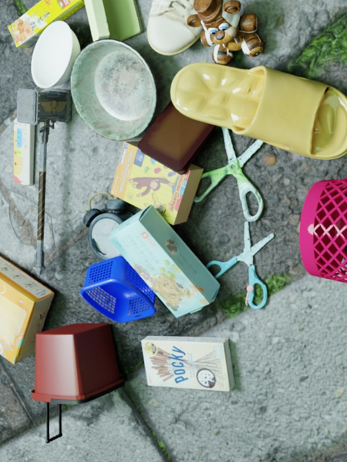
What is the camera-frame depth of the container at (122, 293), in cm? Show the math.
Opposite edges: (93, 263), (142, 318)
True size across the view ≈ 12.0 cm
Size in pixels = √((142 − 93)² + (318 − 263)²) = 74 px
Focal length ≈ 610 px
Distance from the camera = focal length × true size / size in pixels = 610 × 12.0 / 74 = 98.9 cm
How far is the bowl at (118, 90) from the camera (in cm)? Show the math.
Opposite edges: (113, 40), (113, 140)
True size across the view ≈ 15.7 cm
Size in pixels = 140 − 40 = 100 px
Distance from the camera = focal length × true size / size in pixels = 610 × 15.7 / 100 = 95.8 cm
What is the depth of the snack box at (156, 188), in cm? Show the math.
Opposite edges: (116, 170), (194, 198)
True size across the view ≈ 13.0 cm
Size in pixels = √((194 − 116)² + (198 − 170)²) = 83 px
Distance from the camera = focal length × true size / size in pixels = 610 × 13.0 / 83 = 95.5 cm
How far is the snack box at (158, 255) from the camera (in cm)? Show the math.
Opposite edges: (128, 218), (204, 307)
True size across the view ≈ 17.9 cm
Size in pixels = √((204 − 128)² + (307 − 218)²) = 117 px
Distance from the camera = focal length × true size / size in pixels = 610 × 17.9 / 117 = 93.3 cm
